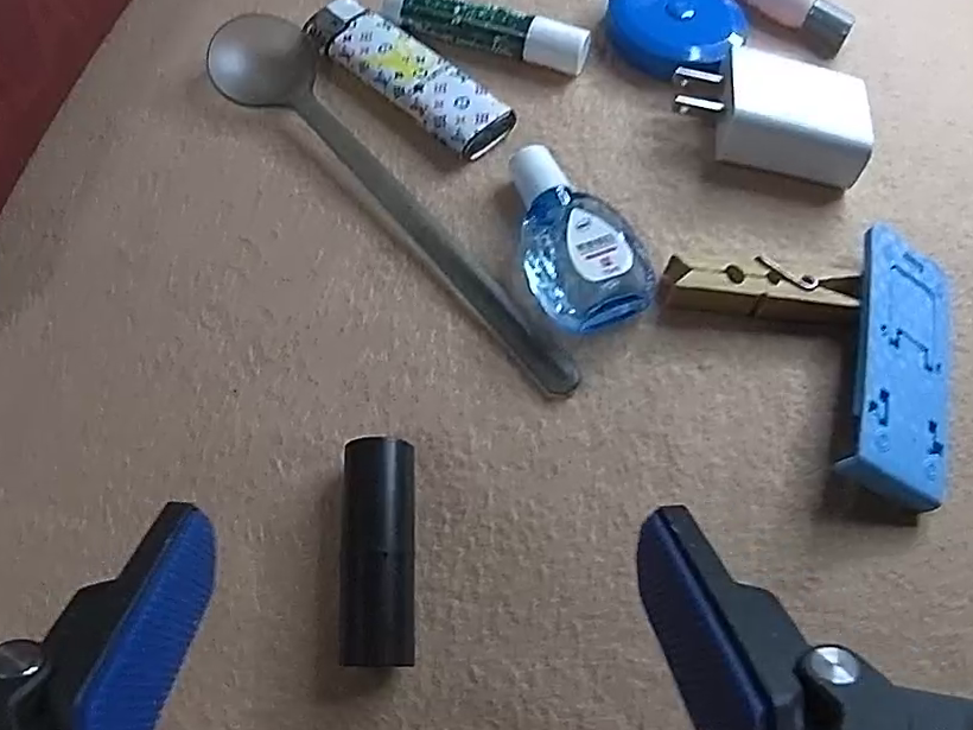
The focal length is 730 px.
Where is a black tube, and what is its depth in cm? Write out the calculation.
Location: (379, 552)
Opposite edges: (339, 553), (414, 553)
Size in the image = 414 - 339 = 75 px
True size ≈ 1.7 cm
Distance from the camera = focal length × true size / size in the image = 730 × 1.7 / 75 = 16.5 cm
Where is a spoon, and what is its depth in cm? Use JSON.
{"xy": [373, 188], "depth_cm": 20.9}
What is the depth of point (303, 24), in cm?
25.1
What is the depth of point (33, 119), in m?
0.226
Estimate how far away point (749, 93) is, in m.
0.195
